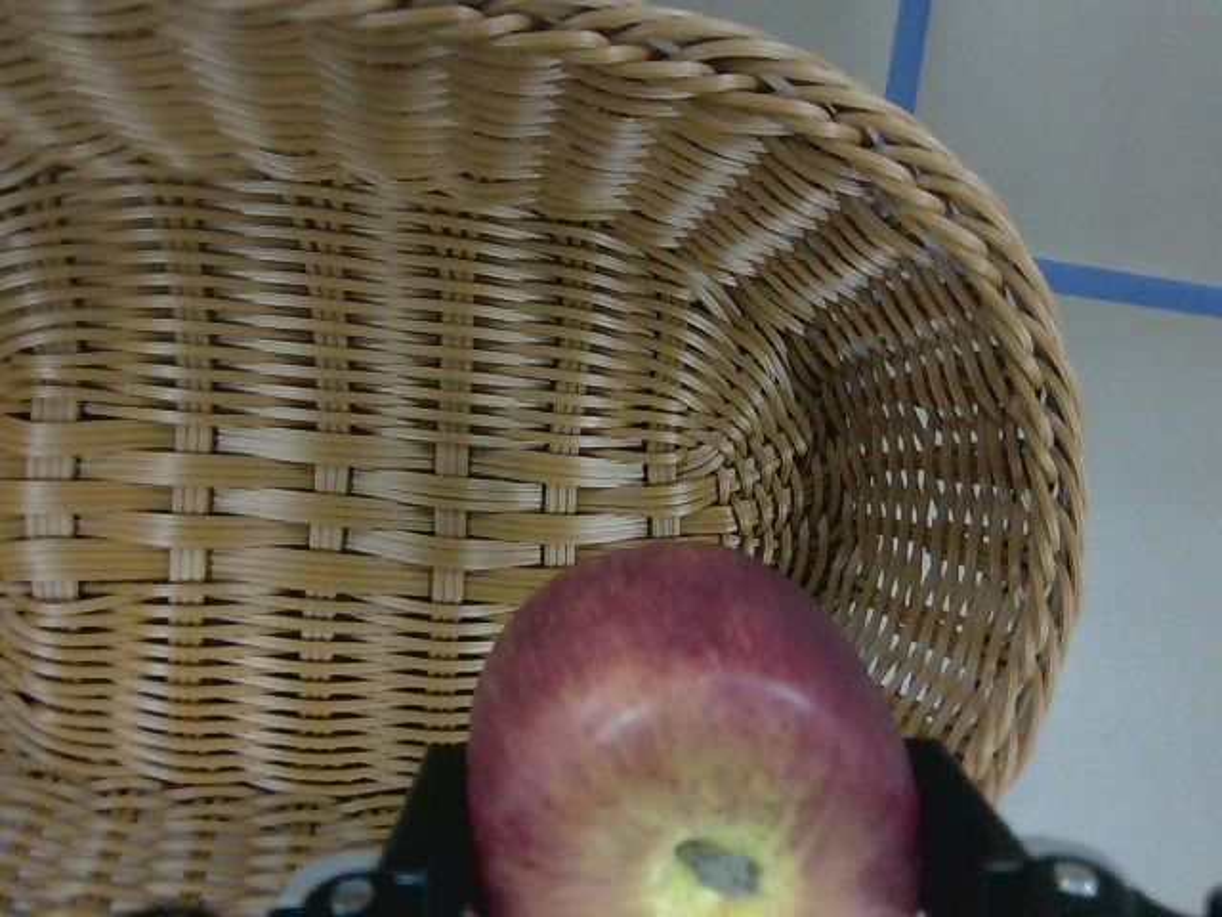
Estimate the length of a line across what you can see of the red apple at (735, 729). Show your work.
Physical span ≈ 7.2 cm
Opposite edges: (470, 729), (898, 729)
Span in the image = 898 - 470 = 428 px
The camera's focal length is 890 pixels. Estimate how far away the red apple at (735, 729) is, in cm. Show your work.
Depth = focal length × physical span / span in the image = 890 × 7.2 / 428 = 15.0 cm
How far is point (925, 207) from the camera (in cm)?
19.4
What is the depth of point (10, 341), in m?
0.214
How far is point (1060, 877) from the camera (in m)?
0.105
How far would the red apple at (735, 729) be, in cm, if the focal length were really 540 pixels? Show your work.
Depth = focal length × physical span / span in the image = 540 × 7.2 / 428 = 9.1 cm
